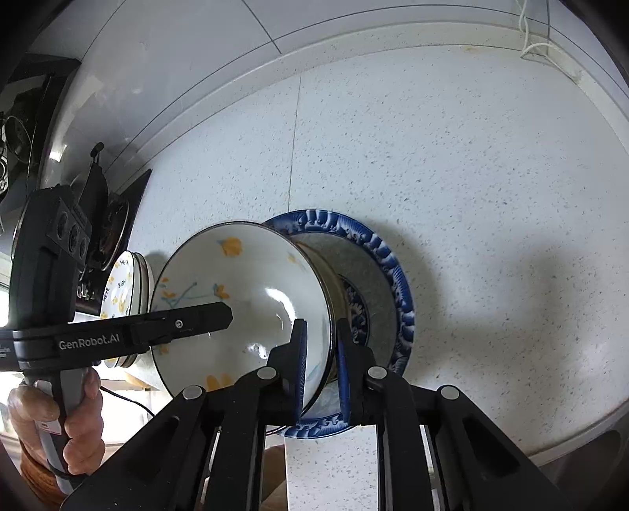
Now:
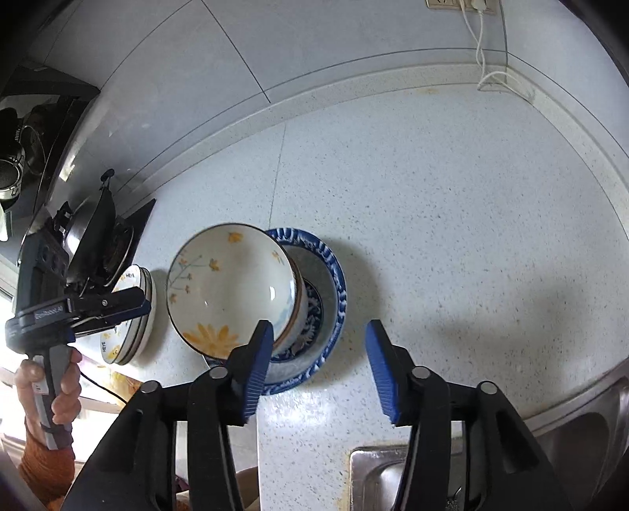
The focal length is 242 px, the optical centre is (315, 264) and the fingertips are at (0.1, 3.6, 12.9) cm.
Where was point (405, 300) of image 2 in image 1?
[469, 311]
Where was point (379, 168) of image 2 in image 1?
[428, 132]
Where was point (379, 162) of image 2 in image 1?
[426, 125]
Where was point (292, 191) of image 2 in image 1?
[317, 155]
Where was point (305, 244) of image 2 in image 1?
[347, 233]
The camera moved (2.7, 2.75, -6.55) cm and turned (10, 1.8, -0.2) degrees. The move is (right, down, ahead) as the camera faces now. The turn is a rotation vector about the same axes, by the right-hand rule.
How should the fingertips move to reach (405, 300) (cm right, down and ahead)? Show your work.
Match in image 1: (469, 311)
Lens distortion: too large to triangulate
Depth by eye ≈ 21.0 cm
Right of the camera ≈ 8.3 cm
Down from the camera ≈ 3.3 cm
Offset = (right, down, depth) - fingertips = (8.3, 3.3, 21.0) - (0.1, 3.6, 12.9) = (8.2, -0.3, 8.1) cm
Is that point where the fingertips would close? no
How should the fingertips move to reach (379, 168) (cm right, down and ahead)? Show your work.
Match in image 1: (428, 132)
Lens distortion: too large to triangulate
Depth by eye ≈ 30.0 cm
Right of the camera ≈ 8.7 cm
Down from the camera ≈ -13.0 cm
Offset = (right, down, depth) - fingertips = (8.7, -13.0, 30.0) - (0.1, 3.6, 12.9) = (8.6, -16.6, 17.1) cm
Is that point where the fingertips would close? no
